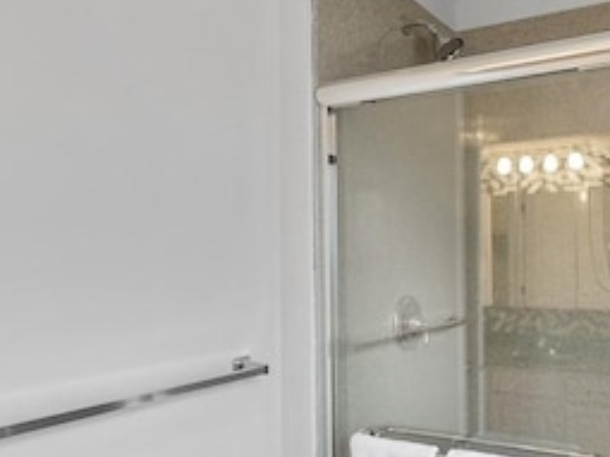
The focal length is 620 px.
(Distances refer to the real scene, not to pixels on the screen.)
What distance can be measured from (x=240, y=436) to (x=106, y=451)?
0.31 m

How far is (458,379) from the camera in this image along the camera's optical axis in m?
1.39

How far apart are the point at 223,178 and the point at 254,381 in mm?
449

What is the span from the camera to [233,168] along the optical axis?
1.37 metres

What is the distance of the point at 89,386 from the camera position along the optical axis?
1106 mm

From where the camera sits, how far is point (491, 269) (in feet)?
4.45

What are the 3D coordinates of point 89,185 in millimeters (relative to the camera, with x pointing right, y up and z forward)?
(-345, 68, 1126)

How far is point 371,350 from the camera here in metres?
1.51

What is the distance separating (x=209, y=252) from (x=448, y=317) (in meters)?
0.57

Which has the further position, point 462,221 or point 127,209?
point 462,221

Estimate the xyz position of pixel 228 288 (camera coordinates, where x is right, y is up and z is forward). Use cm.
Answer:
(-15, -13, 134)

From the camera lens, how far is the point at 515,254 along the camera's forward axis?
131 cm

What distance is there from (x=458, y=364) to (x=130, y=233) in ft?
2.50

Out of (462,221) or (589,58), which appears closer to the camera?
(589,58)

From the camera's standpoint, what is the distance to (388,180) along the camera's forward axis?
1.52 m

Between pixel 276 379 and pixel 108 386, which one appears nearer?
pixel 108 386

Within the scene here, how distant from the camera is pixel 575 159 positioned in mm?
1247

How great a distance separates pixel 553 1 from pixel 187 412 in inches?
66.2

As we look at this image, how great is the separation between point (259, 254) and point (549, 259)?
64 centimetres

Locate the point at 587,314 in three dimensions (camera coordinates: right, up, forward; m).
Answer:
(0.61, -0.19, 1.24)

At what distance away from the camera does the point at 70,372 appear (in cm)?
108
